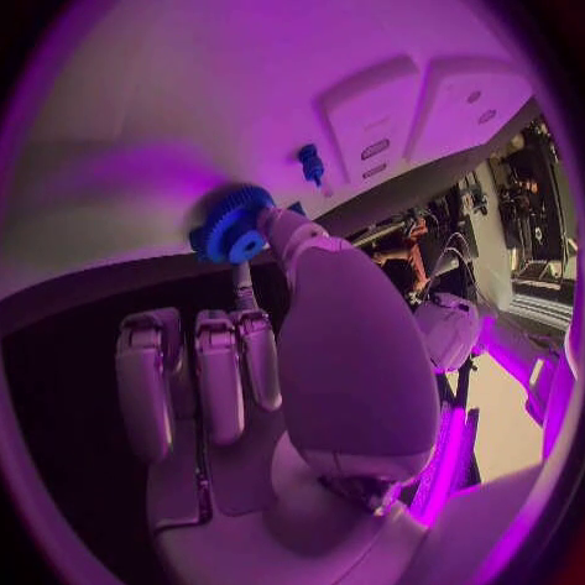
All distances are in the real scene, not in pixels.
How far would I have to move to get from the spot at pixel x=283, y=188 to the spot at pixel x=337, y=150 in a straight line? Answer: About 2.1 inches.
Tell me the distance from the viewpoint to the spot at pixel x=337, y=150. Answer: About 3.9 inches.
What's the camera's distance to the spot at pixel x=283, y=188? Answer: About 5.2 inches.
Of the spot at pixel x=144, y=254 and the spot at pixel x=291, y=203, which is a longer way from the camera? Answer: The spot at pixel x=291, y=203.
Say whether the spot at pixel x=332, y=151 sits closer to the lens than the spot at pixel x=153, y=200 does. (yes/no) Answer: No.
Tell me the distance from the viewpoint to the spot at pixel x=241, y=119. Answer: About 2.2 inches.
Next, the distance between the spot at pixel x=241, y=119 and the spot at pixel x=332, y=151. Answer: About 2.8 inches.
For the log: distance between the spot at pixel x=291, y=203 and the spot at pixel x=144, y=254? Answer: About 5.9 inches.
